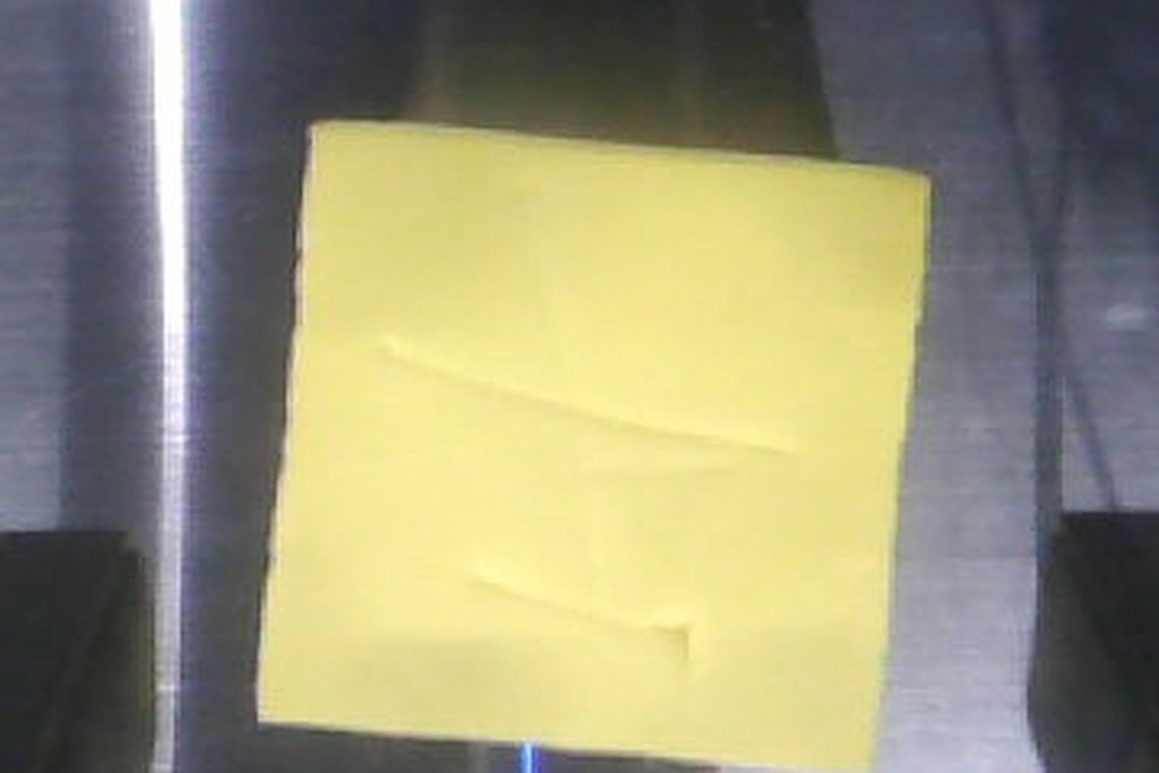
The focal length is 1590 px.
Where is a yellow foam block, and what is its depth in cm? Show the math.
Location: (587, 497)
Opposite edges: (292, 419), (898, 474)
Size in the image = sqrt((898 - 292)^2 + (474 - 419)^2) = 608 px
Physical size ≈ 5.7 cm
Distance from the camera = focal length * physical size / size in the image = 1590 * 5.7 / 608 = 14.9 cm
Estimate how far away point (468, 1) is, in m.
0.211
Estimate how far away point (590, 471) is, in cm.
14.8
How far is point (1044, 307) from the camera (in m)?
0.216
